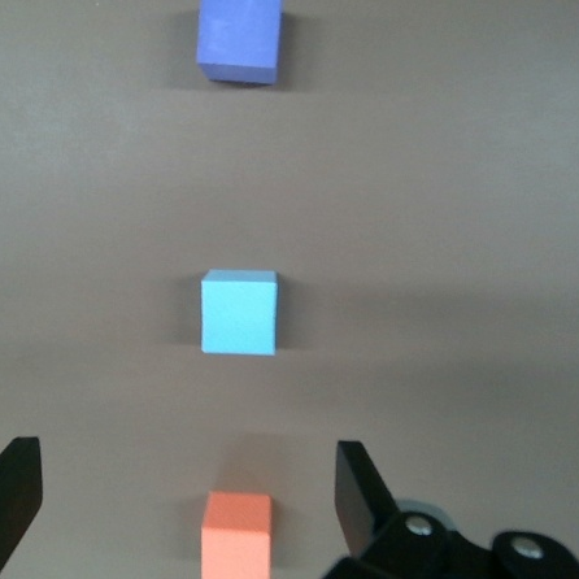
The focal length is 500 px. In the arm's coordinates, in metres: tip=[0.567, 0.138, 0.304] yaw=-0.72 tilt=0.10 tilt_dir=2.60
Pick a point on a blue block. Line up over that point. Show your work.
Blue block: pixel (240, 312)
Going straight down, the gripper lands at: (239, 304)
Error right in the picture ≈ 0.001 m
Error up in the picture ≈ -0.006 m
Picture right, in the arm's axes = (cos(yaw), sin(yaw)) = (cos(-0.72), sin(-0.72)) = (0.752, -0.659)
Picture up, in the arm's axes = (-sin(yaw), cos(yaw)) = (0.659, 0.752)
Move = error right × picture right + error up × picture up = 0.001 × (0.752, -0.659) + (-0.006) × (0.659, 0.752) = (-0.003, -0.005) m
New position = tip + move = (0.567, 0.138) + (-0.003, -0.005) = (0.564, 0.133) m
Distance to move = √((-0.003)² + (-0.005)²) = 0.006 m
Lined up before the move (within 0.02 m)? 0.006 < 0.02, so yes
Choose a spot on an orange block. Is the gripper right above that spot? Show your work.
Orange block: pixel (238, 534)
Going straight down, the gripper lands at: (239, 304)
Error right in the picture ≈ -0.003 m
Error up in the picture ≈ -0.210 m
Picture right, in the arm's axes = (cos(yaw), sin(yaw)) = (cos(-0.72), sin(-0.72)) = (0.752, -0.659)
Picture up, in the arm's axes = (-sin(yaw), cos(yaw)) = (0.659, 0.752)
Move = error right × picture right + error up × picture up = -0.003 × (0.752, -0.659) + (-0.210) × (0.659, 0.752) = (-0.141, -0.156) m
New position = tip + move = (0.567, 0.138) + (-0.141, -0.156) = (0.426, -0.018) m
Distance to move = √((-0.141)² + (-0.156)²) = 0.210 m
Lined up (within 0.02 m)? 0.210 ≥ 0.02, so no
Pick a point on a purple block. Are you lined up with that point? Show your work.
Purple block: pixel (240, 30)
Going straight down, the gripper lands at: (239, 304)
Error right in the picture ≈ 0.003 m
Error up in the picture ≈ 0.209 m
Picture right, in the arm's axes = (cos(yaw), sin(yaw)) = (cos(-0.72), sin(-0.72)) = (0.752, -0.659)
Picture up, in the arm's axes = (-sin(yaw), cos(yaw)) = (0.659, 0.752)
Move = error right × picture right + error up × picture up = 0.003 × (0.752, -0.659) + 0.209 × (0.659, 0.752) = (0.140, 0.155) m
New position = tip + move = (0.567, 0.138) + (0.140, 0.155) = (0.707, 0.293) m
Distance to move = √(0.140² + 0.155²) = 0.209 m
Lined up (within 0.02 m)? 0.209 ≥ 0.02, so no
